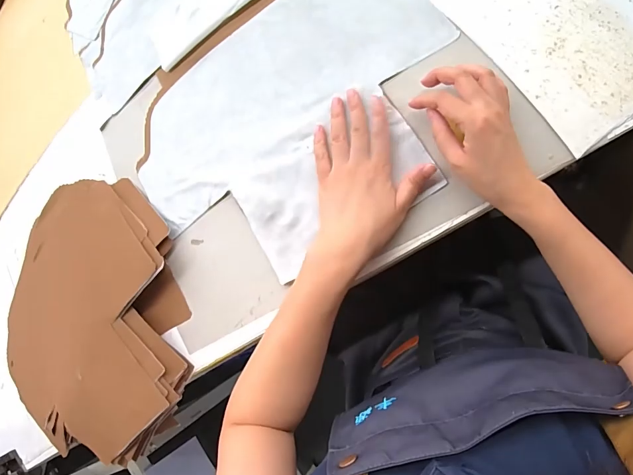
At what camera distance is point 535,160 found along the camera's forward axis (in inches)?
14.50

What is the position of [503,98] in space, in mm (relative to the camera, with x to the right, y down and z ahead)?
(171, -136, 340)

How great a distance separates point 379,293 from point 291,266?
0.249m

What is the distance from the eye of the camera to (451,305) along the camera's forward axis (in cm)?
50.0

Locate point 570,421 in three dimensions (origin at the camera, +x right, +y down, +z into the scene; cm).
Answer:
(16.6, 11.5, 20.8)

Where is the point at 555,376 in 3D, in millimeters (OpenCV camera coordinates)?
(175, 97, 248)

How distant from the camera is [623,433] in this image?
0.179 meters

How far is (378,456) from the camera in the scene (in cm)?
24.3

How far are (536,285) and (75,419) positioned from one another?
26.81 inches

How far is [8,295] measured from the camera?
618mm

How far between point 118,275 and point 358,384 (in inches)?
14.47

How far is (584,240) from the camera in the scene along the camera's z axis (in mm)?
319

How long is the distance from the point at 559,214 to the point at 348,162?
213 millimetres

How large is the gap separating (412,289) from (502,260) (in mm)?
156

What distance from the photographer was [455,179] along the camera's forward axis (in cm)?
39.3

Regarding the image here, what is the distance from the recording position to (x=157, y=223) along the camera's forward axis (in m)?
0.476

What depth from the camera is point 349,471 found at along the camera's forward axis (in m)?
0.245
